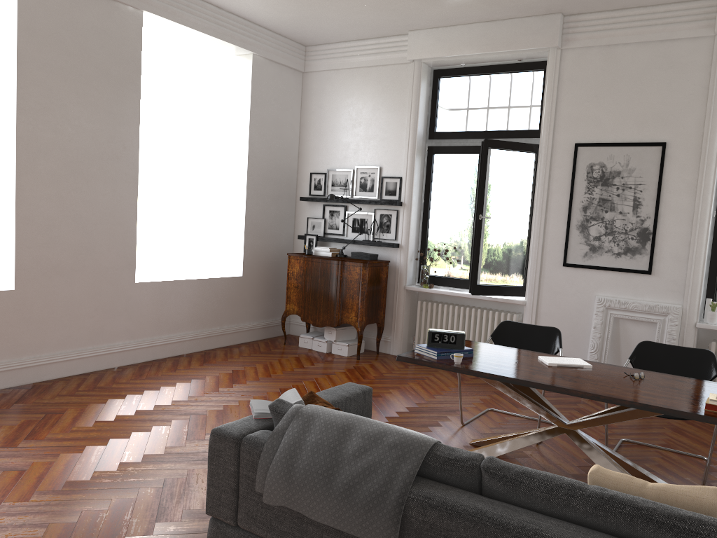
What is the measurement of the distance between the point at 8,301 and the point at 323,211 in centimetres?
410

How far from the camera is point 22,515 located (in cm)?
334

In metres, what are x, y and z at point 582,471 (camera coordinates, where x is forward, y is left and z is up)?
(4.47, -1.61, -1.36)

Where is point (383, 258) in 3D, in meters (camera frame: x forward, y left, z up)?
(8.00, -0.32, 0.31)

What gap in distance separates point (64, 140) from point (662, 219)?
5846 millimetres

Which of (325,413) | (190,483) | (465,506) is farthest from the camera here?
(190,483)

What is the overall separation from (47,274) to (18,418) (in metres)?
1.50

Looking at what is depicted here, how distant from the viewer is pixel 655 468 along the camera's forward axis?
463 centimetres

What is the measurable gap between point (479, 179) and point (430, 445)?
483cm

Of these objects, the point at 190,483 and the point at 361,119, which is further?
the point at 361,119

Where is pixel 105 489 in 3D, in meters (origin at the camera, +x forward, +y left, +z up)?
(3.71, 1.51, -1.23)

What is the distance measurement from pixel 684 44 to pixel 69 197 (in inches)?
240

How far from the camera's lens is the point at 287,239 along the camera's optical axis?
28.4 feet

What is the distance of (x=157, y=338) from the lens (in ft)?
22.7

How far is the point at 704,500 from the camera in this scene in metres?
2.21

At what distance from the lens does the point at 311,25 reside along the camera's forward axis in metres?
7.53

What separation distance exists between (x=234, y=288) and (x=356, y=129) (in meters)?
2.60

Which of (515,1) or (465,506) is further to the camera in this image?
(515,1)

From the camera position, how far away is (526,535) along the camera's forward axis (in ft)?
7.24

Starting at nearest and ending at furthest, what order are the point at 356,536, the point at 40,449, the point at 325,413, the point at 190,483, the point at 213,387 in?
1. the point at 356,536
2. the point at 325,413
3. the point at 190,483
4. the point at 40,449
5. the point at 213,387

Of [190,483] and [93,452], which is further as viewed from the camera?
[93,452]

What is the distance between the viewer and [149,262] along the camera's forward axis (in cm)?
2319

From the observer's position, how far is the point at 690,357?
487cm
